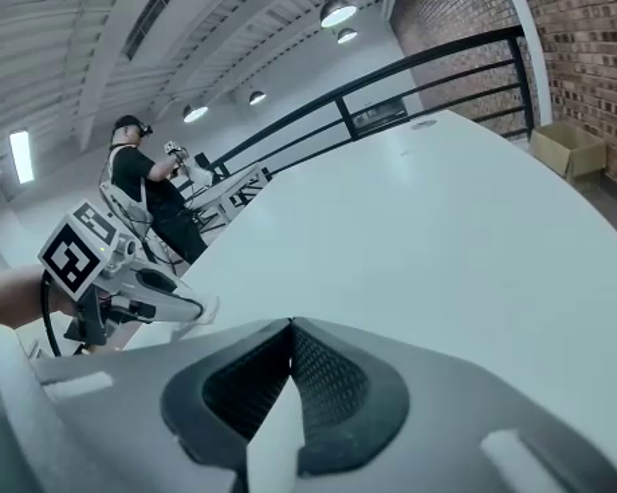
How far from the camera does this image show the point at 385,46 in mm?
3447

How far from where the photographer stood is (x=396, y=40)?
3.289 meters

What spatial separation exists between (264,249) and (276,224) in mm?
69

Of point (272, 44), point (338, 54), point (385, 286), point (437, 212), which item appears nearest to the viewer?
point (385, 286)

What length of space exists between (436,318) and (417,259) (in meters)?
0.058

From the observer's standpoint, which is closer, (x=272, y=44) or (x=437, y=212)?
(x=437, y=212)

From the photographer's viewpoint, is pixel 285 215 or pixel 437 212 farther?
pixel 285 215

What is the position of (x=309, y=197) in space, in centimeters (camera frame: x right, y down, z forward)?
(0.2, -9.8, 39.4)

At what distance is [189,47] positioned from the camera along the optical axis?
6.509 feet

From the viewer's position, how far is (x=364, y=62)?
383.8 centimetres

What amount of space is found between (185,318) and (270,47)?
5.284m

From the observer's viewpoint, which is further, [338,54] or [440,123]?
[338,54]

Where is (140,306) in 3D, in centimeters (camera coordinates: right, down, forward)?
(-18.0, 7.1, 17.8)

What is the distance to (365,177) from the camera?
1.127 ft

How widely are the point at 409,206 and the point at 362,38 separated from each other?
6135 millimetres

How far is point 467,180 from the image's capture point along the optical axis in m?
0.199

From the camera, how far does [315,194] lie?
390mm

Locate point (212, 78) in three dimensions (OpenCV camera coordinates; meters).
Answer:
(-2.255, -3.932, 3.481)

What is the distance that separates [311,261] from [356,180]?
0.197m

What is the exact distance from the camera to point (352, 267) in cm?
20.2

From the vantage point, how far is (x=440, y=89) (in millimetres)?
2623

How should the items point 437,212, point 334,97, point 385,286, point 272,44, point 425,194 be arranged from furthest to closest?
point 272,44, point 334,97, point 425,194, point 437,212, point 385,286

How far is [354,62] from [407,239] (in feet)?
19.891
